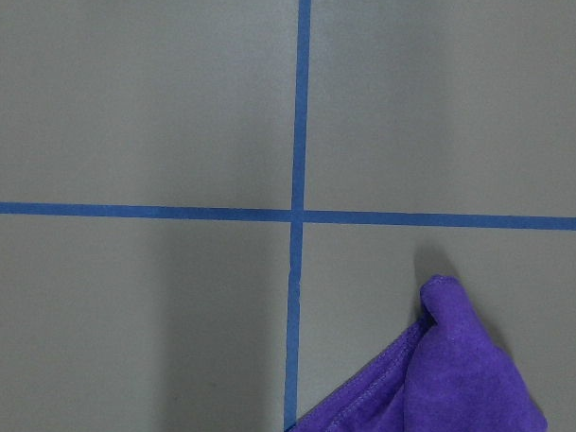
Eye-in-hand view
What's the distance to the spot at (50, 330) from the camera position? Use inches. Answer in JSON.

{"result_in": 14.4}

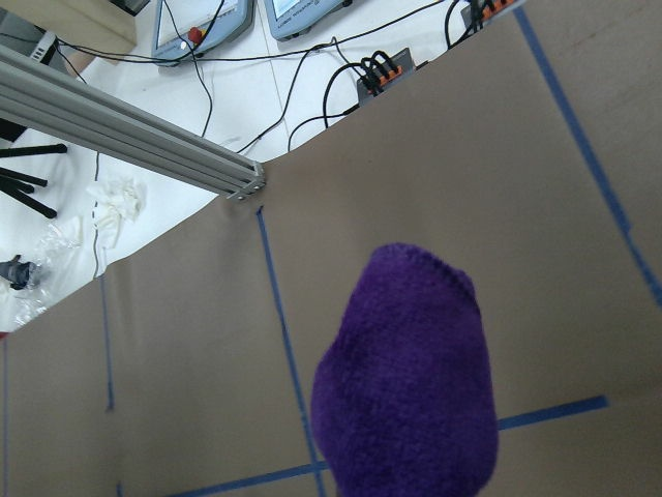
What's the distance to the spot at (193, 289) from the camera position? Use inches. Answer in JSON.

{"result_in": 29.0}

